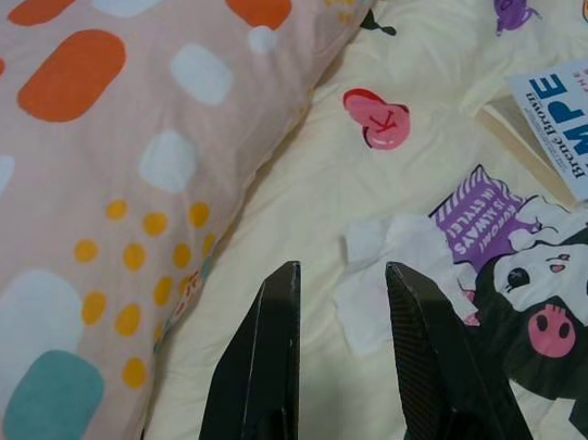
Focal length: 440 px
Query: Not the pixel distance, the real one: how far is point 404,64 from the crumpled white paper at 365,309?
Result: 0.270 m.
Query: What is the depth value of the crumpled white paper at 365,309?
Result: 0.311 m.
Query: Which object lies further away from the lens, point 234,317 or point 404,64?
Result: Point 404,64.
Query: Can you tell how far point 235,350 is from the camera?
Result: 0.079 m.
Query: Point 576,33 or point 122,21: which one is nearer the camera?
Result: Point 122,21.
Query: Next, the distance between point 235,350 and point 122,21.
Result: 0.294 m.
